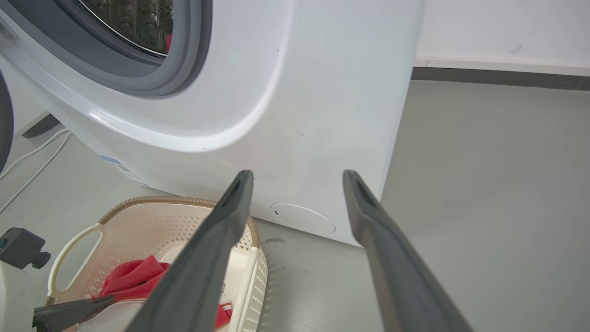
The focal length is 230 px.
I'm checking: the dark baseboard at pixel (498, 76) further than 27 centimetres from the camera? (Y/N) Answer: Y
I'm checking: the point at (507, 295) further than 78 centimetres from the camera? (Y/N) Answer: N
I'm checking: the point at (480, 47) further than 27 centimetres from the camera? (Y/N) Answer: Y
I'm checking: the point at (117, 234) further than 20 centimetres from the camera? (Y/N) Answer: Y
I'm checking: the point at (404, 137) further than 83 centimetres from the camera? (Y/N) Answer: N
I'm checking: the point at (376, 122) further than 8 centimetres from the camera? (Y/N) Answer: Y
